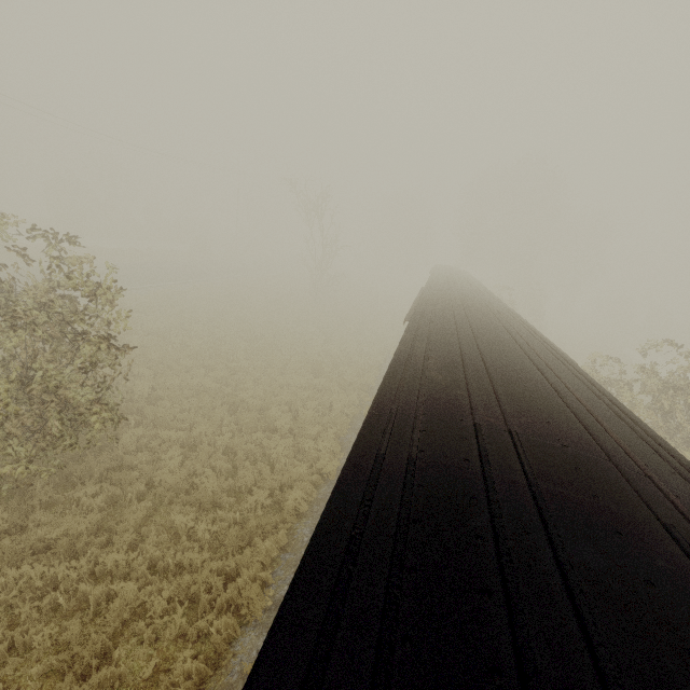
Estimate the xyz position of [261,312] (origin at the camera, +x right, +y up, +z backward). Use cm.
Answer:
(-596, 235, -2462)

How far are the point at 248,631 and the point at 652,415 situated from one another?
13.3 metres

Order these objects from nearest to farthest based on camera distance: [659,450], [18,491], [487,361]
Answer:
1. [659,450]
2. [487,361]
3. [18,491]

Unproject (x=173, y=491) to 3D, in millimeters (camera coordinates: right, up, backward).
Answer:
(-4322, -3672, -8672)

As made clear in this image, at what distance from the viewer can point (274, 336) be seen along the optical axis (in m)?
21.4

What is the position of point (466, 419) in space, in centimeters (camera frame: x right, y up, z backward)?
(116, -72, -330)

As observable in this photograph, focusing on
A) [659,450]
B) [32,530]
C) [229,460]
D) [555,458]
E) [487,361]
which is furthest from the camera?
[229,460]

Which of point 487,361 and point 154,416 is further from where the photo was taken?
point 154,416

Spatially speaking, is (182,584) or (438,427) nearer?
(438,427)

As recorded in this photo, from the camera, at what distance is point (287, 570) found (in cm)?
704

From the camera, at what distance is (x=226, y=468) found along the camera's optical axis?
983 cm

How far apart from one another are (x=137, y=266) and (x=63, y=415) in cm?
2779

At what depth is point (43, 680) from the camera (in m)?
5.14

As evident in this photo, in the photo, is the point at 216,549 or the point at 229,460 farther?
the point at 229,460

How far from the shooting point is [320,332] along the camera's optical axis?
888 inches

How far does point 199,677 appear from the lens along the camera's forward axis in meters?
5.48

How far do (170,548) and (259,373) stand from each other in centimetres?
913
